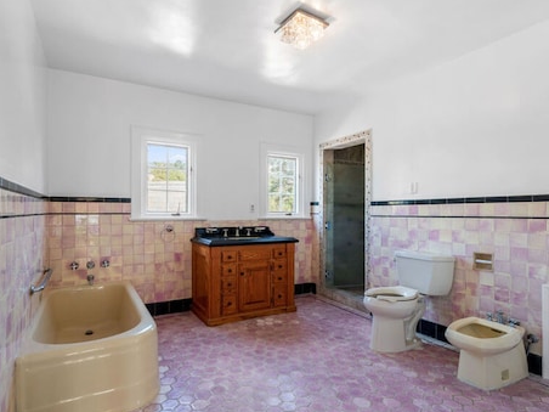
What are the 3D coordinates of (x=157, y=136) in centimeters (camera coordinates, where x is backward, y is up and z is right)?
(-343, 75, -128)

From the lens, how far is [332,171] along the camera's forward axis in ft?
14.4

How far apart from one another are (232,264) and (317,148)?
81.5 inches

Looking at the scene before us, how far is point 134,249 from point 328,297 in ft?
7.96

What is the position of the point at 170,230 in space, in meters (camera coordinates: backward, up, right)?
(-3.44, -0.27, -1.14)

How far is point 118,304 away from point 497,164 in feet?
11.4

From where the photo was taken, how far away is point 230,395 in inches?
77.2

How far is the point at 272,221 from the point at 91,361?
2.71 meters

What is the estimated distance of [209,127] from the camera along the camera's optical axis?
373 centimetres

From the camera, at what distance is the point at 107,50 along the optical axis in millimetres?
2601

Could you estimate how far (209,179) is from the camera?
3.72 metres

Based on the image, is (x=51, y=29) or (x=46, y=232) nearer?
(x=51, y=29)

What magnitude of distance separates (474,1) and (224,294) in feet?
9.86

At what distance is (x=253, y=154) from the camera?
4.04 meters

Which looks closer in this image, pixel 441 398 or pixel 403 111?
pixel 441 398

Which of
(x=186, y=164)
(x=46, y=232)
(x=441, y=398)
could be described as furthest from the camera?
(x=186, y=164)

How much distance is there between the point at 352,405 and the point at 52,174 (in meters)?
3.15

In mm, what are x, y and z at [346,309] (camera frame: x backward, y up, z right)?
(-3698, -1181, 813)

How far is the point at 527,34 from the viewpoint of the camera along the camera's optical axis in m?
2.41

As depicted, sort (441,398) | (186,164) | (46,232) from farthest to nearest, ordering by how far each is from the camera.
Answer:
(186,164) → (46,232) → (441,398)

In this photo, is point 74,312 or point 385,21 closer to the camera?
point 385,21

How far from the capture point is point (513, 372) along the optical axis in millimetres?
2240

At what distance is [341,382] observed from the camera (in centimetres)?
216
